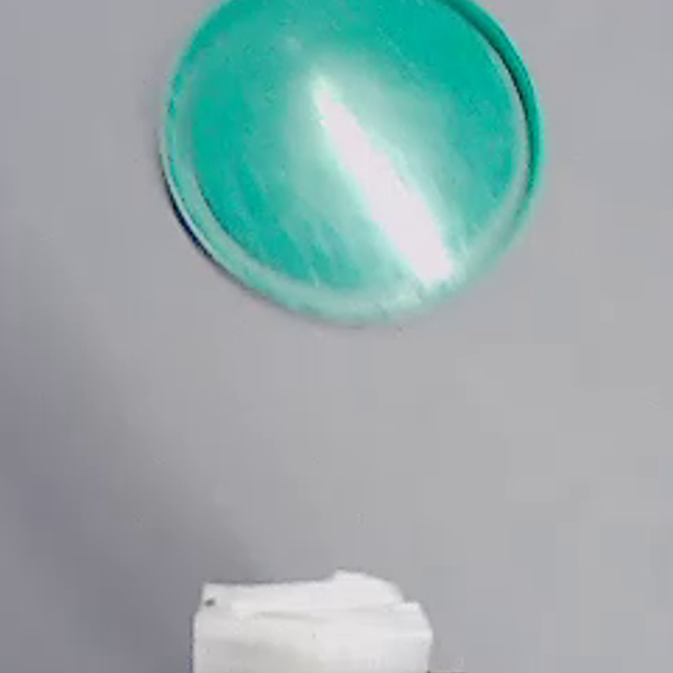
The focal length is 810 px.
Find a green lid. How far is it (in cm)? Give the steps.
Pixel: (353, 143)
Edges: (184, 53), (519, 221)
Apparent size = √((519 - 184)² + (221 - 53)²) = 375 px
Physical size ≈ 8.6 cm
Depth = focal length × physical size / apparent size = 810 × 8.6 / 375 = 18.6 cm
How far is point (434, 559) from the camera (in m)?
0.166
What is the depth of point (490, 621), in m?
0.163
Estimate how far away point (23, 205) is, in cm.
17.8
